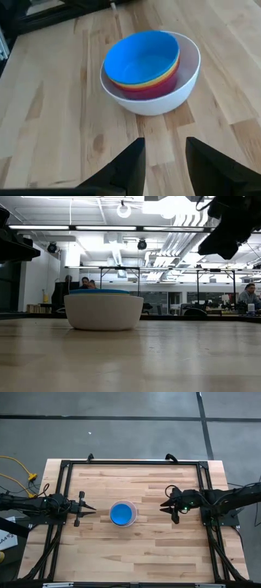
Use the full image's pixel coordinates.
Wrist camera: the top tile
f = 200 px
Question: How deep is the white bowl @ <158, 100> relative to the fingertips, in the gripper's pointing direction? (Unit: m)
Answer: 0.161 m

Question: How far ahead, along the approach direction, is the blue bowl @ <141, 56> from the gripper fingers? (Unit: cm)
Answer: 27.9 cm

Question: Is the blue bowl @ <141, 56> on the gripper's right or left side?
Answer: Left

